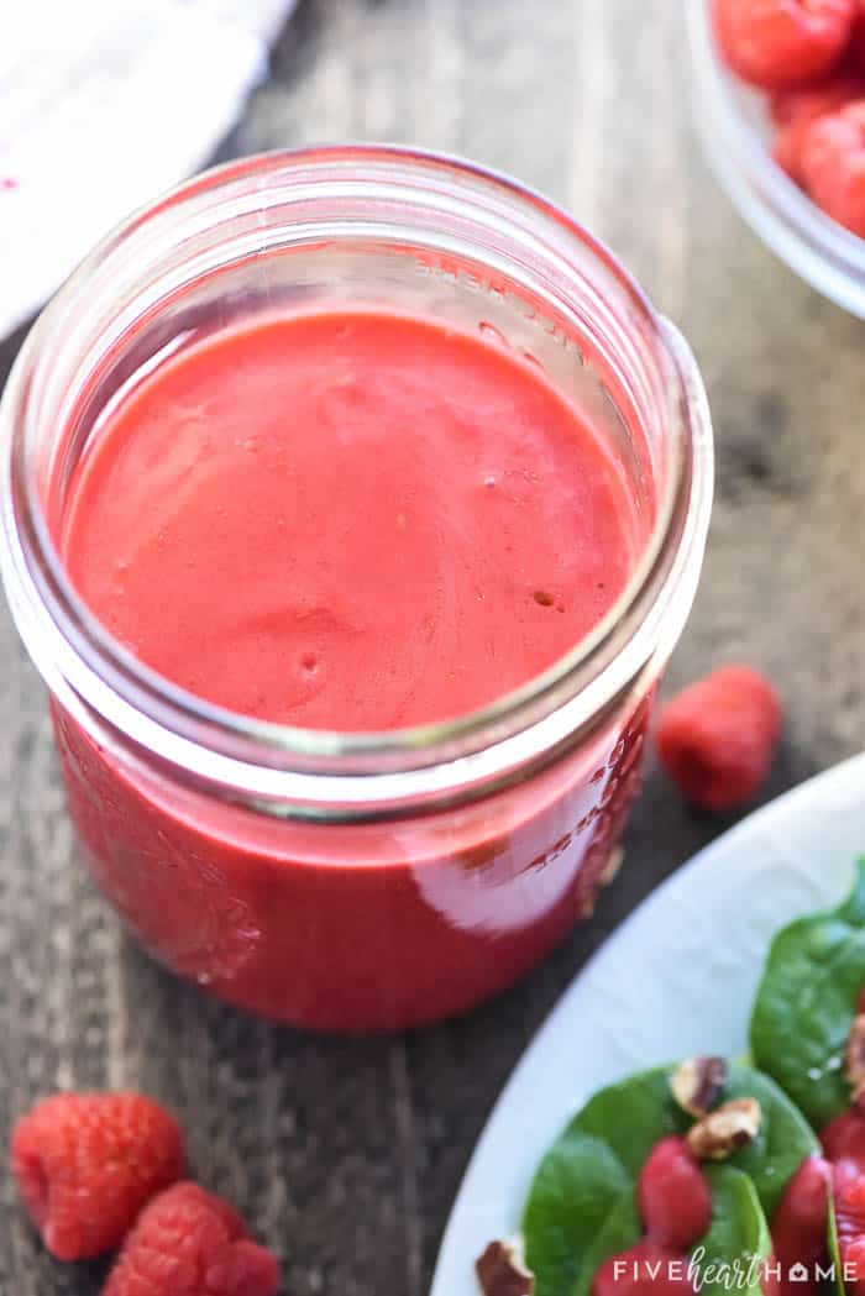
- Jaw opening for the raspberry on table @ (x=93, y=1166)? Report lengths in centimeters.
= 1.9
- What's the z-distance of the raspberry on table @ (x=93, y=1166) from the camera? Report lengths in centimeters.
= 31.7
